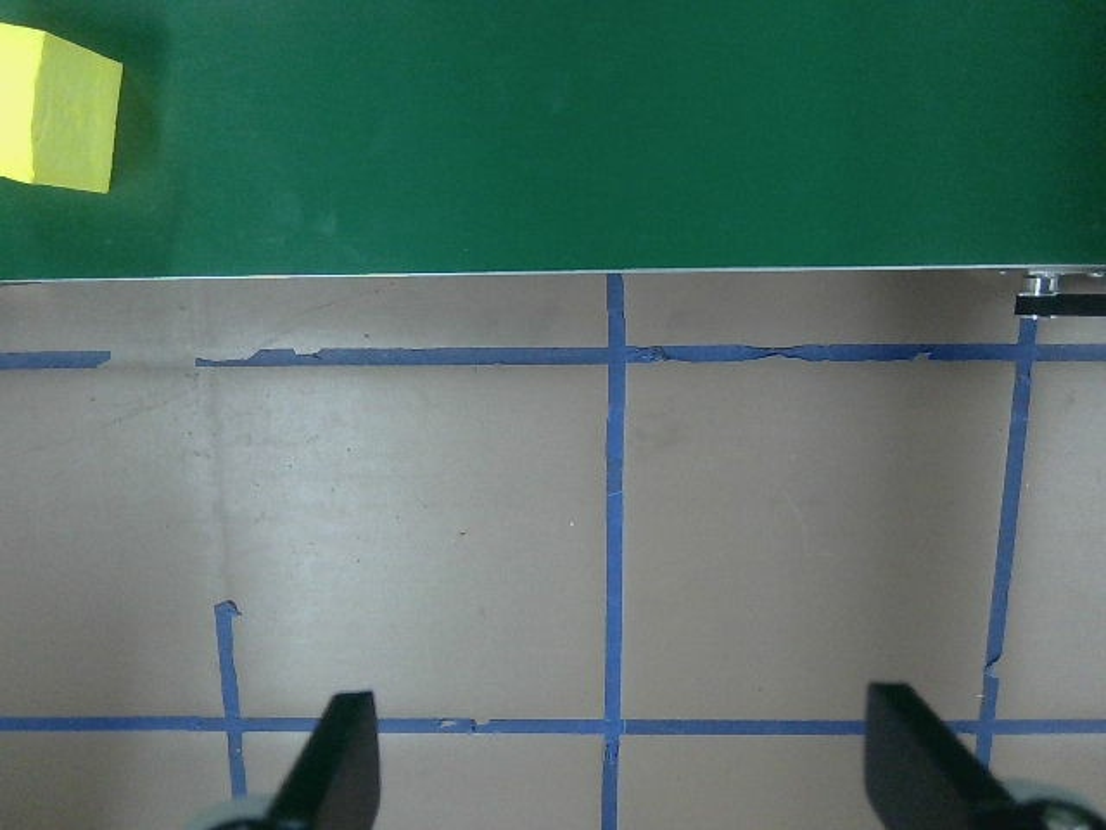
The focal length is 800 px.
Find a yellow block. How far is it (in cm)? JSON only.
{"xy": [57, 108], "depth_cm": 34.8}
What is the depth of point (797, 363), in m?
0.472
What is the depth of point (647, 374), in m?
0.475
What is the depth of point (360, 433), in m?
0.485
